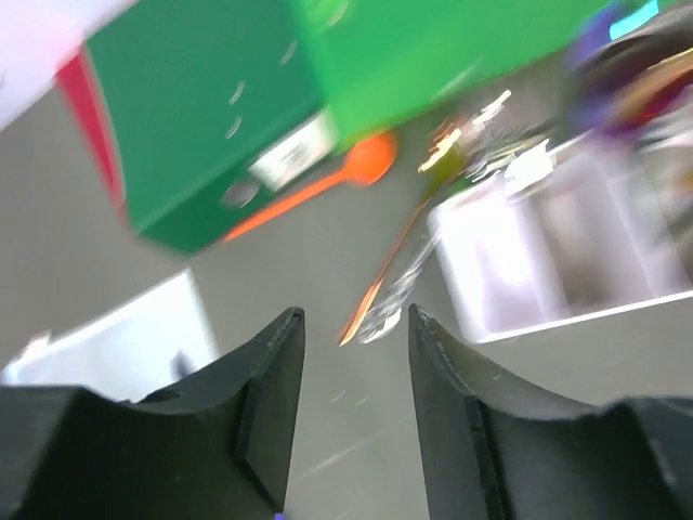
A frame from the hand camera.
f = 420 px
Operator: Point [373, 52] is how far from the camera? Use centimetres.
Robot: 28.9 centimetres
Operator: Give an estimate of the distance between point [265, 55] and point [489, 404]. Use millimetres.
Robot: 351 millimetres
